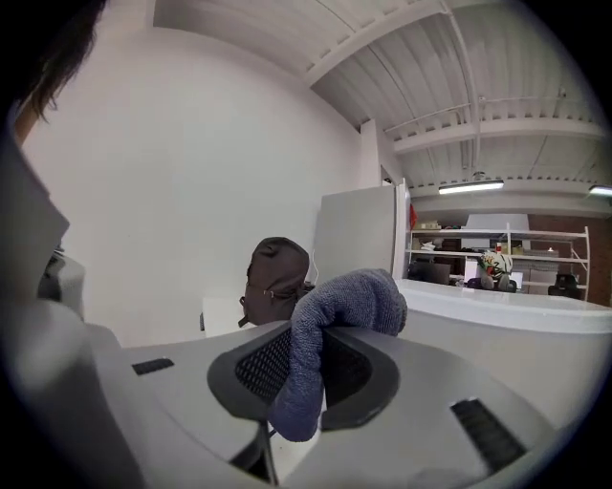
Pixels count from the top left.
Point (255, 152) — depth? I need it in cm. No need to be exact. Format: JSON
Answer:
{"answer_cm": 78}
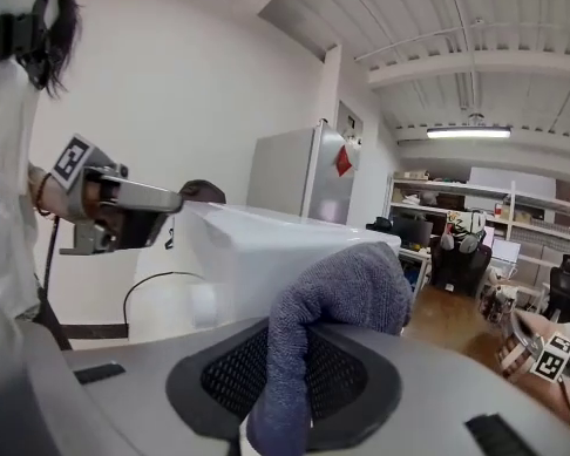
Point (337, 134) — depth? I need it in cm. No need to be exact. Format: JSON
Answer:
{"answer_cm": 92}
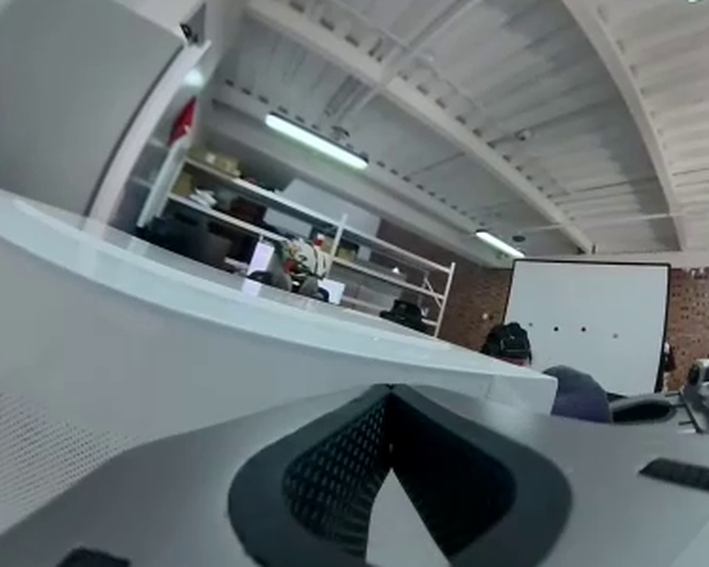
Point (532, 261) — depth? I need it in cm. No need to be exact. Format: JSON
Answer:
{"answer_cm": 201}
